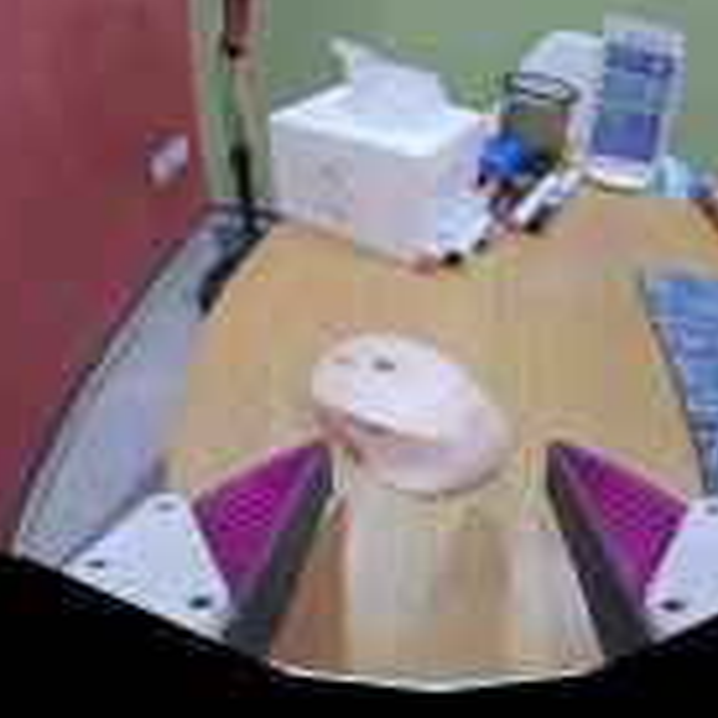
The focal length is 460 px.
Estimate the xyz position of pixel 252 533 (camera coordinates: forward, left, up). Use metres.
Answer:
(0.110, 0.029, -0.046)

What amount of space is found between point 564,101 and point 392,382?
366 millimetres

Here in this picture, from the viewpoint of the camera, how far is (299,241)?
0.37 metres

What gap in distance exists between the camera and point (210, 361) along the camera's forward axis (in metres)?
0.29

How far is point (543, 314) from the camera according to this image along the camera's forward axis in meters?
0.31

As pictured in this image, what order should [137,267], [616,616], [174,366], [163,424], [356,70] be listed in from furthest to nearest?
[137,267] → [174,366] → [163,424] → [356,70] → [616,616]

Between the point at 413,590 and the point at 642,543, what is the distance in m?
0.13

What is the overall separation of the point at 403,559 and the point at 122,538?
146mm

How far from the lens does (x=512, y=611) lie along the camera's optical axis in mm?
184

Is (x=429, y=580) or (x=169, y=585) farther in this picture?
(x=429, y=580)

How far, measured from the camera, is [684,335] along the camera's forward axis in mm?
283

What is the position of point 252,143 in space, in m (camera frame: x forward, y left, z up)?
(1.359, 0.377, 0.689)

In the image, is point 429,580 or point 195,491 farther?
point 195,491

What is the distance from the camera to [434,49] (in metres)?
1.00

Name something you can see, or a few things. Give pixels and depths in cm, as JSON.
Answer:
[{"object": "white-and-blue box", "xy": [637, 96], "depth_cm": 35.8}, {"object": "white tissue box", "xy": [377, 153], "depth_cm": 29.0}, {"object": "pale pinkish-white mouse", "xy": [403, 413], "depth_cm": 21.3}, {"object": "black pen holder", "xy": [538, 111], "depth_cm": 38.8}, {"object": "round wooden table", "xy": [481, 299], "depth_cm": 32.0}]

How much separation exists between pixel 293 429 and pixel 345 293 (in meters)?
0.12

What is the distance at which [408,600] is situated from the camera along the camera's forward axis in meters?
0.19

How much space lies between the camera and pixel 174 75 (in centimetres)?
114.4
